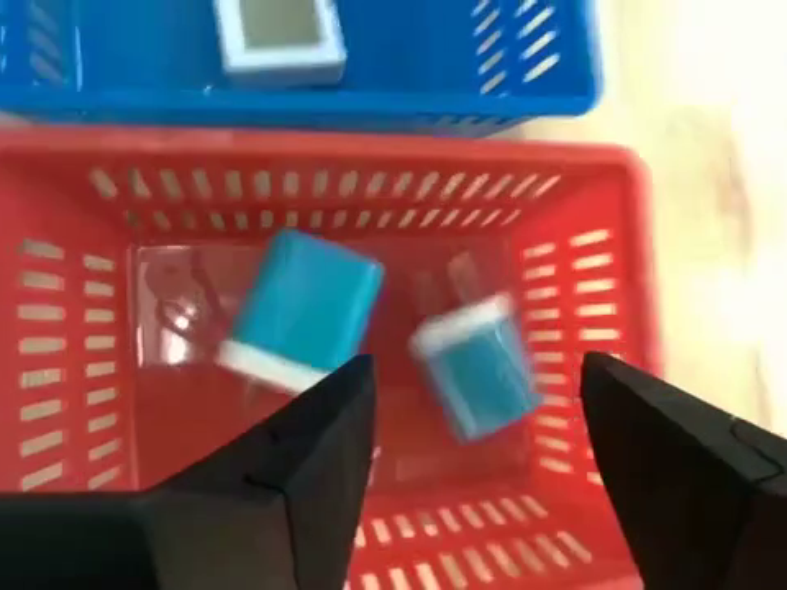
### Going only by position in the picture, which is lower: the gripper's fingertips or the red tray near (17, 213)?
the gripper's fingertips

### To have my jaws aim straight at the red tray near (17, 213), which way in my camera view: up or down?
up

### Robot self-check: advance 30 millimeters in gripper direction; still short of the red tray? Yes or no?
no

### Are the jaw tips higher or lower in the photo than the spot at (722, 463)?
higher

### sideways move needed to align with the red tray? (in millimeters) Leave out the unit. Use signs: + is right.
-99

